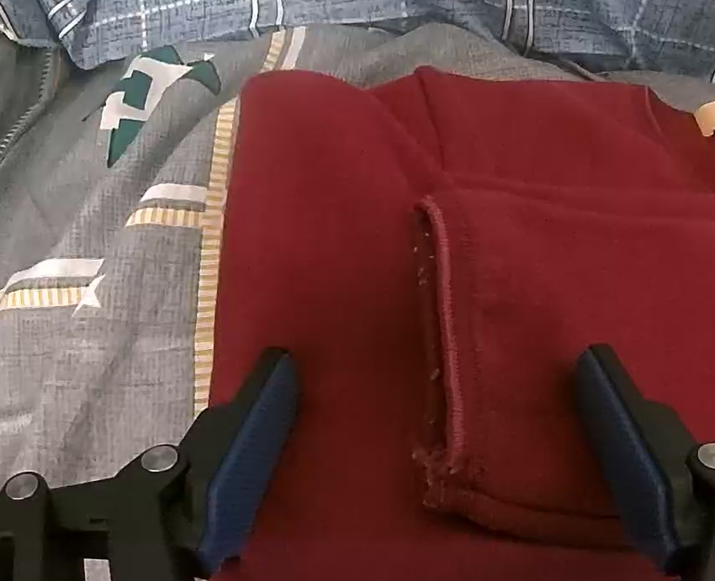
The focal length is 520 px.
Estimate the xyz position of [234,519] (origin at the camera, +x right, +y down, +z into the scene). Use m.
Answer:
(-0.021, 0.038, 0.080)

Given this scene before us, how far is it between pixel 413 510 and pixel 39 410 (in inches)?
4.40

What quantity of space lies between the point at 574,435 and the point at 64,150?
0.798 ft

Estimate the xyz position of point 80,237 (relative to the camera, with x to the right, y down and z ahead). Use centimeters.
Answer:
(-10.2, -1.6, 17.0)

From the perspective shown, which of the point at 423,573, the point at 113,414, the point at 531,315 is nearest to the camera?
the point at 423,573

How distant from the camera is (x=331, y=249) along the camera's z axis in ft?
0.414

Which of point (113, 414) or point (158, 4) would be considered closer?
point (113, 414)

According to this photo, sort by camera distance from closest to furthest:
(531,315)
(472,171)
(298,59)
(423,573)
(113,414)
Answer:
(423,573), (531,315), (113,414), (472,171), (298,59)

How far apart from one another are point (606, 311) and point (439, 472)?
0.058 meters

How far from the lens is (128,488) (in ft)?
0.245

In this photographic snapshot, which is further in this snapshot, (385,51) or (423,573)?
(385,51)

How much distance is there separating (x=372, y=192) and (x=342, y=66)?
0.380 ft

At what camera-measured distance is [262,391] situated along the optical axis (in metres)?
0.098

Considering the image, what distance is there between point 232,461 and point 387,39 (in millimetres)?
216

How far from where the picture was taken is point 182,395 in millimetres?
142

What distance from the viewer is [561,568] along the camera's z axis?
0.305ft

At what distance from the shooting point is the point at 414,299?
120mm

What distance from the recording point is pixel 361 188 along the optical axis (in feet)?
0.436

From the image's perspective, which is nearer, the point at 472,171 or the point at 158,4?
the point at 472,171

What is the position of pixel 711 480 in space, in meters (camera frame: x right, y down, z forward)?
(0.053, 0.032, 0.064)

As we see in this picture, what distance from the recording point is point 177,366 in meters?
0.146

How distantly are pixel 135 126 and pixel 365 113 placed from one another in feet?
0.420

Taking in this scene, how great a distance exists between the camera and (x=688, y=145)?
18.5cm
